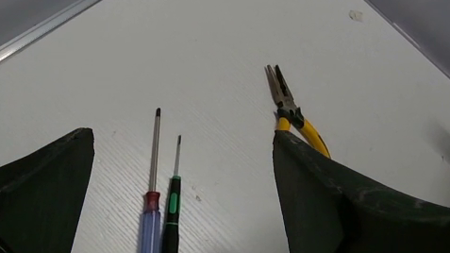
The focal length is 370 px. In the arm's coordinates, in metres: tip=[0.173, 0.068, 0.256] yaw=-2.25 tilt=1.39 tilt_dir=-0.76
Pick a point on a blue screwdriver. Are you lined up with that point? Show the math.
Blue screwdriver: pixel (150, 238)
Going straight down, the gripper lands at: (92, 226)
Offset right in the picture ≈ 0.054 m
Offset up in the picture ≈ -0.010 m
Picture right, in the arm's axes = (cos(yaw), sin(yaw)) = (cos(-2.25), sin(-2.25)) = (-0.628, -0.778)
Picture up, in the arm's axes = (-sin(yaw), cos(yaw)) = (0.778, -0.628)
Move = offset right × picture right + offset up × picture up = 0.054 × (-0.628, -0.778) + (-0.010) × (0.778, -0.628) = (-0.042, -0.036) m
New position = tip + move = (0.173, 0.068) + (-0.042, -0.036) = (0.131, 0.032) m
Length of the move = √((-0.042)² + (-0.036)²) = 0.055 m
Lined up (within 0.02 m)? 0.055 ≥ 0.02, so no
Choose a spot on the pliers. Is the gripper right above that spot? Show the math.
Pliers: pixel (289, 113)
Going straight down, the gripper lands at: (92, 226)
Offset right in the picture ≈ 0.228 m
Offset up in the picture ≈ 0.149 m
Picture right, in the arm's axes = (cos(yaw), sin(yaw)) = (cos(-2.25), sin(-2.25)) = (-0.628, -0.778)
Picture up, in the arm's axes = (-sin(yaw), cos(yaw)) = (0.778, -0.628)
Move = offset right × picture right + offset up × picture up = 0.228 × (-0.628, -0.778) + 0.149 × (0.778, -0.628) = (-0.027, -0.271) m
New position = tip + move = (0.173, 0.068) + (-0.027, -0.271) = (0.146, -0.203) m
Length of the move = √((-0.027)² + (-0.271)²) = 0.272 m
Lined up (within 0.02 m)? 0.272 ≥ 0.02, so no
